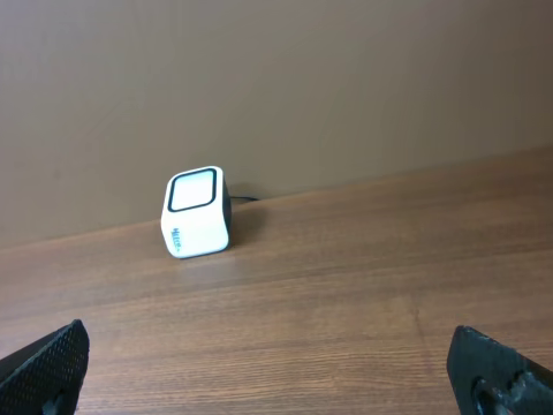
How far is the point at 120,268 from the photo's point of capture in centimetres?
54.2

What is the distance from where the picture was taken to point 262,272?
1.480 ft

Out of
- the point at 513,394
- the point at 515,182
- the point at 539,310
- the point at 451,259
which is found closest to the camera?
the point at 513,394

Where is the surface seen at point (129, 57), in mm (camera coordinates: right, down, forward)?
(-215, -220, 539)

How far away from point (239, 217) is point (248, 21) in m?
0.287

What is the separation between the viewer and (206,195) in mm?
526

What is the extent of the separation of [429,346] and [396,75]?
383mm

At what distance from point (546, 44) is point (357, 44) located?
0.826 feet

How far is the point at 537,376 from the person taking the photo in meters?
0.068

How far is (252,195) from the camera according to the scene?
0.641 metres

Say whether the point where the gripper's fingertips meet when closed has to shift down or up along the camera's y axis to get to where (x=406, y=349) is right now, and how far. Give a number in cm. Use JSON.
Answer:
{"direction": "down", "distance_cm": 8.2}

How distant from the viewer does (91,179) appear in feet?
2.104

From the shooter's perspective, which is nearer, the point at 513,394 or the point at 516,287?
the point at 513,394

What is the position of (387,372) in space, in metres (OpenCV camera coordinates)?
(0.086, 0.128, 0.291)

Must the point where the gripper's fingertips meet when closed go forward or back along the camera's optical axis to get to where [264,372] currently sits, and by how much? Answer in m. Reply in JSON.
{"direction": "forward", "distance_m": 0.224}

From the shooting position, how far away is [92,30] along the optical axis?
0.523m

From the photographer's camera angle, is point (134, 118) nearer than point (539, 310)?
No

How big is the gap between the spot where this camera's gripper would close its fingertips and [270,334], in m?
0.275

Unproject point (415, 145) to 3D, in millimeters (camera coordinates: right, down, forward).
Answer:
(215, -96, 584)

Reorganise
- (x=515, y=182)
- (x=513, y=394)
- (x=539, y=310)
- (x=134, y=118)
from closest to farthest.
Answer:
(x=513, y=394) → (x=539, y=310) → (x=515, y=182) → (x=134, y=118)

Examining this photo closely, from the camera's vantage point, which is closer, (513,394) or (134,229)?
(513,394)

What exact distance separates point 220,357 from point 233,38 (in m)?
0.416

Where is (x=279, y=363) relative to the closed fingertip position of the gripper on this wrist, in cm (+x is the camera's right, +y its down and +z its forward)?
(0.5, 10.0, 22.8)

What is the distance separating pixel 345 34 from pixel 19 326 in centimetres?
57.7

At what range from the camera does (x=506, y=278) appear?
35.1 centimetres

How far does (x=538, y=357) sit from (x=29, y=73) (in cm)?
70.8

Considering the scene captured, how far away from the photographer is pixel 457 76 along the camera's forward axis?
532 millimetres
